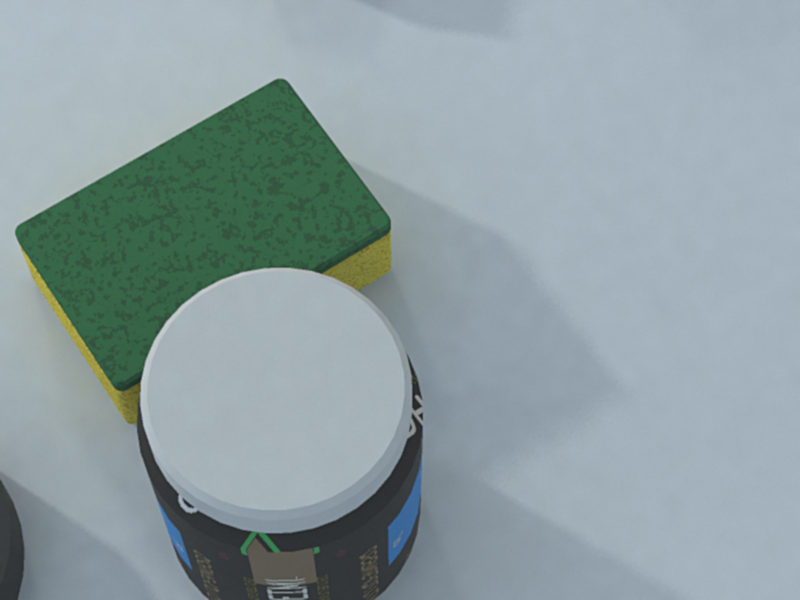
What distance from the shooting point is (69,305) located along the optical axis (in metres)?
0.60

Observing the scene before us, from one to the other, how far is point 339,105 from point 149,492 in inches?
6.03

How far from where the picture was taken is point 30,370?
632 mm

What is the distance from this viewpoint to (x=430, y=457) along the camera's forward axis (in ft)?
2.03

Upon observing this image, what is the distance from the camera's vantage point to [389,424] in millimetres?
512

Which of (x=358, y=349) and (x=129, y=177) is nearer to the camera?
(x=358, y=349)

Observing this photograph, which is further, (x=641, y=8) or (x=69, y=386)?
(x=641, y=8)

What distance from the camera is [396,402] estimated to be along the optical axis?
0.52 meters

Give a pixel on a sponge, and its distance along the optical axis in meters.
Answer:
[201,229], 0.614 meters

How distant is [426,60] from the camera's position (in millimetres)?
681

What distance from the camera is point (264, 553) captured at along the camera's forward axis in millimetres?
520

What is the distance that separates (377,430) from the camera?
1.679 feet

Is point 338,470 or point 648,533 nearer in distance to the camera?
point 338,470

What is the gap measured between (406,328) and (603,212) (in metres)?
0.08

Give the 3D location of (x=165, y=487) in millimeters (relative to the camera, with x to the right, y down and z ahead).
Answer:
(-63, 51, 524)

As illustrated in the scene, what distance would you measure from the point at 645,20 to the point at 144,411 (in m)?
0.27

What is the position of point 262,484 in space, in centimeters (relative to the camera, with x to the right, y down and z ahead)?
(-3.6, 4.8, 50.5)

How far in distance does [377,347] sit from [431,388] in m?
0.11
